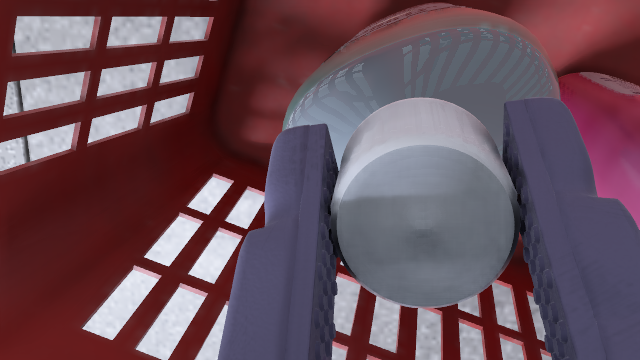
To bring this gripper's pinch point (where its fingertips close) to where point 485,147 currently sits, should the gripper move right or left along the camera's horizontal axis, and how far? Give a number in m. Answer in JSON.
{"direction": "right", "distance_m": 0.024}

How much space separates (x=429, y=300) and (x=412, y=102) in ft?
0.13

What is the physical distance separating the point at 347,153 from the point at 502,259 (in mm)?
35

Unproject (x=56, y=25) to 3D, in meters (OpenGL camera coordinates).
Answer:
(-0.184, 0.108, -0.397)

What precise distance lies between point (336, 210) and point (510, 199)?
2.9cm

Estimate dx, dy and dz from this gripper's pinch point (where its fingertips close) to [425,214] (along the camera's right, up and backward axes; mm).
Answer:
(14, -12, 23)

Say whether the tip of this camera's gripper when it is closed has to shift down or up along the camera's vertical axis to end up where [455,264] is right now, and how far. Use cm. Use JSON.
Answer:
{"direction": "down", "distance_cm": 2.1}

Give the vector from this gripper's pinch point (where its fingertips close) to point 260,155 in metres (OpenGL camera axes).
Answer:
(-0.046, 0.011, -0.282)

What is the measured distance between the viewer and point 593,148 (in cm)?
24.5

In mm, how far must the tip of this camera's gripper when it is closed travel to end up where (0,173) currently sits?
163

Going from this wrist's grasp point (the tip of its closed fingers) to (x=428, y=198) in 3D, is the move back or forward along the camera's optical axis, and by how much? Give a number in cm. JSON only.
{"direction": "back", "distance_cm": 2.4}

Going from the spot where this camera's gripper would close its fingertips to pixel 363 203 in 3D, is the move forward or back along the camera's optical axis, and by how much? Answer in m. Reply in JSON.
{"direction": "back", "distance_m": 0.022}

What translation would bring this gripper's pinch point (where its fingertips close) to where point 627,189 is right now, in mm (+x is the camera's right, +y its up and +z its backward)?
(106, -9, -83)

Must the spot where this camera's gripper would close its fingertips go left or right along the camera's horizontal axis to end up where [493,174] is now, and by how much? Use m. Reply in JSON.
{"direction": "right", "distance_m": 0.024}

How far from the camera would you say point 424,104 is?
11.3 centimetres

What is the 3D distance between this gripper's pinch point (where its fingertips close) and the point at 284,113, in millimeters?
274

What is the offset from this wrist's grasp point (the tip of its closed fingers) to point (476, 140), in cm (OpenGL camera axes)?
(2.3, 0.1, 2.1)

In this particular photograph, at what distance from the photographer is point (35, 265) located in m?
0.25

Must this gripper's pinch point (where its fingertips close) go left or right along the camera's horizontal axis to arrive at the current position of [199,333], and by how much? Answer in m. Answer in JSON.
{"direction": "left", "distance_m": 0.057}

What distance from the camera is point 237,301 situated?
0.281 ft
